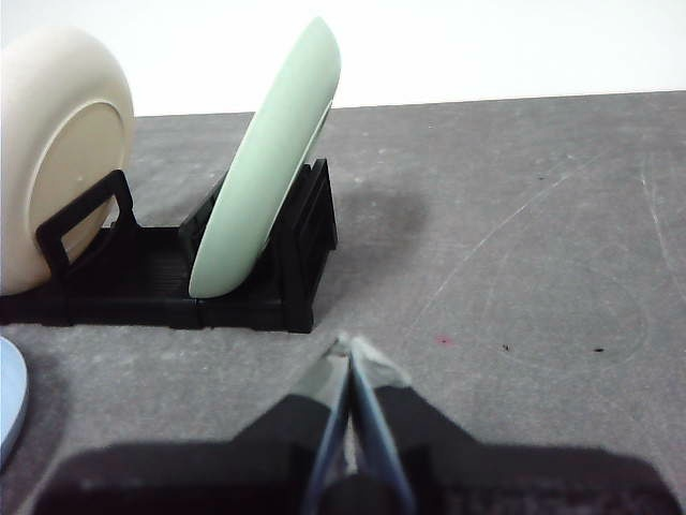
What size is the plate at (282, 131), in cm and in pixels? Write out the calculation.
True span ≈ 17.2 cm
Opposite edges: (204, 297), (329, 31)
Span in the image = √((329 − 204)² + (297 − 31)²) = 294 px
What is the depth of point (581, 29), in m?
0.639
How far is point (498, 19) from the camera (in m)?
0.649
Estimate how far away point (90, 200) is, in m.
0.364
